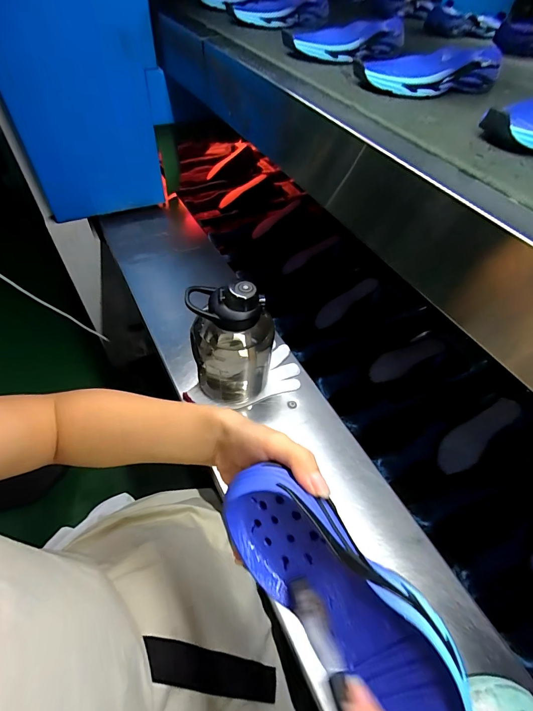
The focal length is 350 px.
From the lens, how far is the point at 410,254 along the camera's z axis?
66.8 cm

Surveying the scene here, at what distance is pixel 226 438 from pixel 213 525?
319 mm

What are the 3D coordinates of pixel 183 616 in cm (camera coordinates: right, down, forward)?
(-8.3, 26.2, 35.2)

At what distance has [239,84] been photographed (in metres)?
0.527

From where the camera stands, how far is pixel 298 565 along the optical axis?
24.7 centimetres

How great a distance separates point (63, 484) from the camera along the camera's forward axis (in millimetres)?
1190

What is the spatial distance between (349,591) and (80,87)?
3.426 feet

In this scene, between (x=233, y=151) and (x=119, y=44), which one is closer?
(x=119, y=44)

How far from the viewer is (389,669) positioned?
23.8 centimetres

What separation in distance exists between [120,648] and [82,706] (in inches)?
2.66

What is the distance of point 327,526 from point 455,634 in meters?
0.381

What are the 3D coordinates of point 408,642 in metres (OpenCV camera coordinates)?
(0.093, 0.188, 0.230)

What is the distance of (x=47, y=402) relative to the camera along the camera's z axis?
1.062 ft

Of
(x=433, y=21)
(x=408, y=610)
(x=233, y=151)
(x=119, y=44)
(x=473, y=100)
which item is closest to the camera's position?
(x=408, y=610)

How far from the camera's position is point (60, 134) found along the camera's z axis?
0.965 metres

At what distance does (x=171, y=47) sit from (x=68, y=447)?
805 millimetres

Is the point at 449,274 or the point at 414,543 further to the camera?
the point at 449,274

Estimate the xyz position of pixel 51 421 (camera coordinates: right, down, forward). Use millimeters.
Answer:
(-189, 58, 308)

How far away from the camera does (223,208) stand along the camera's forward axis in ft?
3.786

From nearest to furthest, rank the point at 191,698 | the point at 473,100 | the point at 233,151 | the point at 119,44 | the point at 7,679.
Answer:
the point at 7,679
the point at 191,698
the point at 473,100
the point at 119,44
the point at 233,151

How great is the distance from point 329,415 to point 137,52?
0.832 meters

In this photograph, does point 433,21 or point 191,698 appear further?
point 433,21

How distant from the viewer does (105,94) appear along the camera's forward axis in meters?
0.779
